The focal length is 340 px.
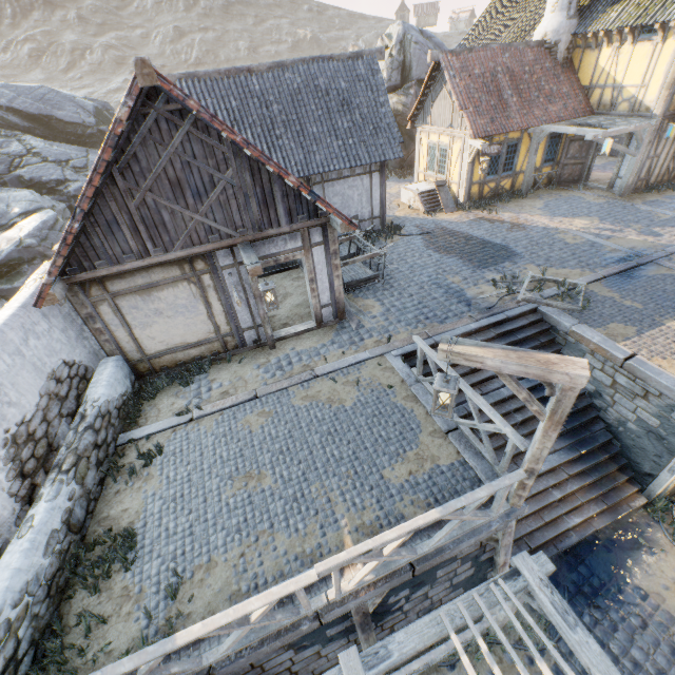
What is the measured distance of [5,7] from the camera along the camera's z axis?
188ft

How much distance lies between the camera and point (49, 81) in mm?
48438

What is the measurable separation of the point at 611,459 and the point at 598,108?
614 inches

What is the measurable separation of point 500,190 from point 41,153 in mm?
23258

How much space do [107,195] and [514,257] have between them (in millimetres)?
11654

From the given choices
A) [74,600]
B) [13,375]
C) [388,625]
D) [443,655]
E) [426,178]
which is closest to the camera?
[74,600]

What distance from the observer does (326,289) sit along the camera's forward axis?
8.97 m

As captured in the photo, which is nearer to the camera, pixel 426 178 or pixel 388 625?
pixel 388 625

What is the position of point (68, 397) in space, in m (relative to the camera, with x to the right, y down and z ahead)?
(-5.27, 1.17, 6.60)

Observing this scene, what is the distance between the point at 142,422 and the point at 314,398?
3.84 m

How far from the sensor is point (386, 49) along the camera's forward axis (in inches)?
803

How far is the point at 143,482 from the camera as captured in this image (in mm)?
6312

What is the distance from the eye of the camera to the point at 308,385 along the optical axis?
786 cm

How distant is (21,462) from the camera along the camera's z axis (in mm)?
5316

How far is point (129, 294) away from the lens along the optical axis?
23.7 feet

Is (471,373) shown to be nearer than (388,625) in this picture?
No

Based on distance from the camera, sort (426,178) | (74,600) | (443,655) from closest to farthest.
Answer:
1. (74,600)
2. (443,655)
3. (426,178)

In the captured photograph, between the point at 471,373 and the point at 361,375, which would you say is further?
the point at 471,373

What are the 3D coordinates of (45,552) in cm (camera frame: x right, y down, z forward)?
(-420, 309, 486)

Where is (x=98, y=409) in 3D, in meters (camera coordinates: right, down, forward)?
(-4.73, 1.43, 6.69)

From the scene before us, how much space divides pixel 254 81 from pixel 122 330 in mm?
9430

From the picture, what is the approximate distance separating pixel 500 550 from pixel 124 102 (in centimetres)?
930

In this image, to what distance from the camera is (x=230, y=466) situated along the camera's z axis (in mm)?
6395
